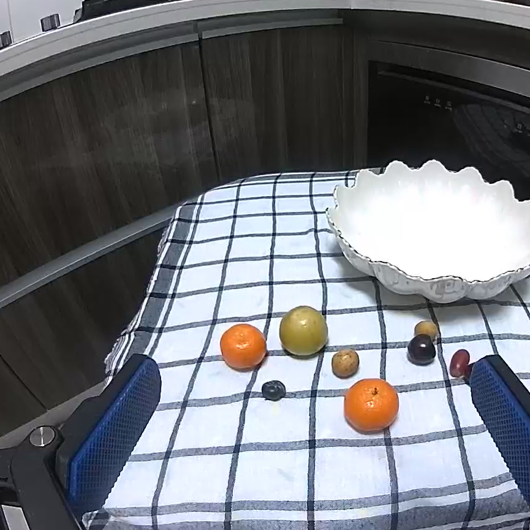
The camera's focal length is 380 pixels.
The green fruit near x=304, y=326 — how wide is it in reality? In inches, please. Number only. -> 1.8
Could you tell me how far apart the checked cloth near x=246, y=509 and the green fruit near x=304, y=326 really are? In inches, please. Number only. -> 6.9
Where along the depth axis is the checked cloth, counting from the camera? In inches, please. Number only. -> 9.2
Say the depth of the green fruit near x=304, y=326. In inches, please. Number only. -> 13.7
